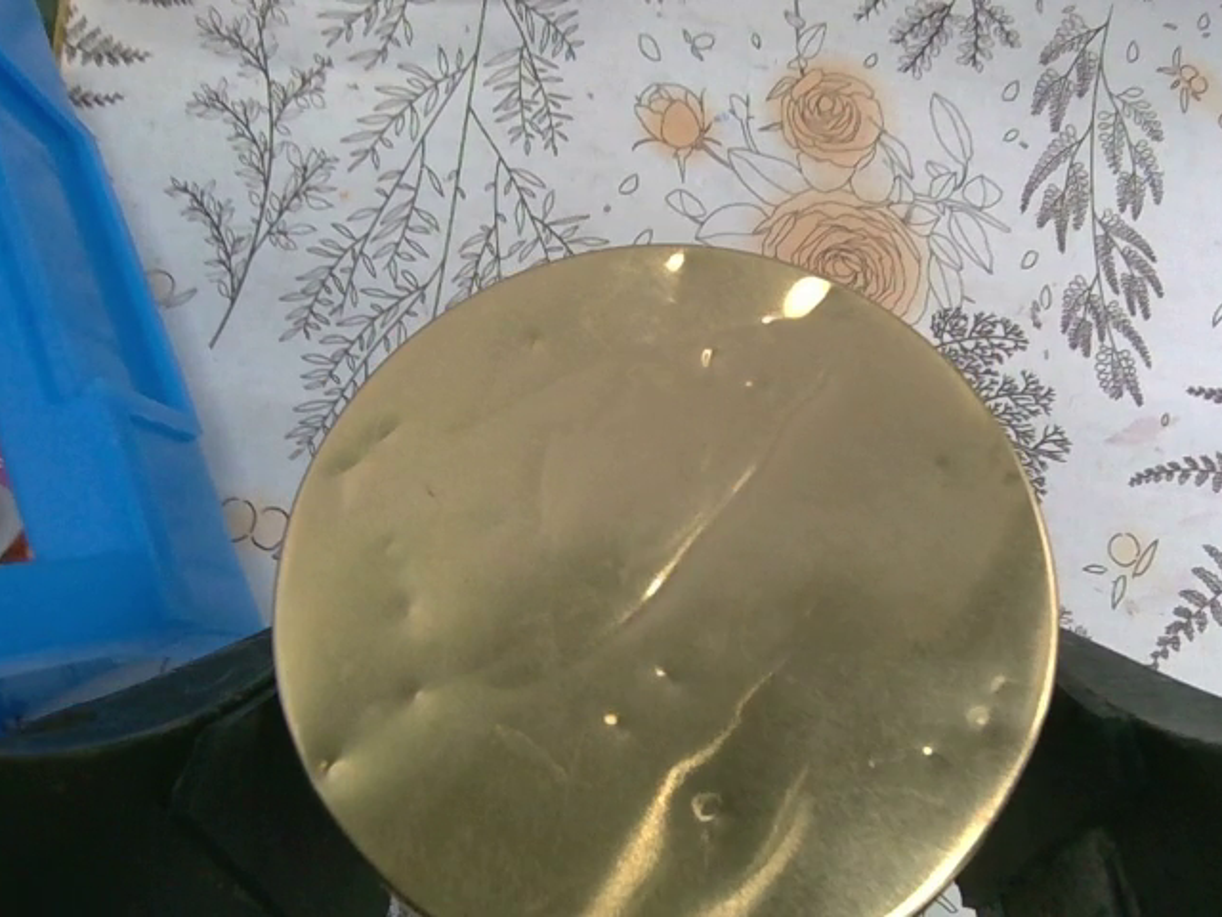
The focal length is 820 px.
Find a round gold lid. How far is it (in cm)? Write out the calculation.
Position in the image: (665, 593)
Endpoints: (279, 581), (1053, 581)
Size in pixels = 1053 - 279 = 774 px
True size ~ 8.0 cm
Depth = focal length * true size / size in pixels = 820 * 8.0 / 774 = 8.5 cm
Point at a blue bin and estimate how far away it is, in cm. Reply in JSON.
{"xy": [14, 639], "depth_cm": 10.1}
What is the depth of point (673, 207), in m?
0.197
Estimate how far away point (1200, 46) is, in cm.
21.7
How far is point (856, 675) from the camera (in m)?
0.080
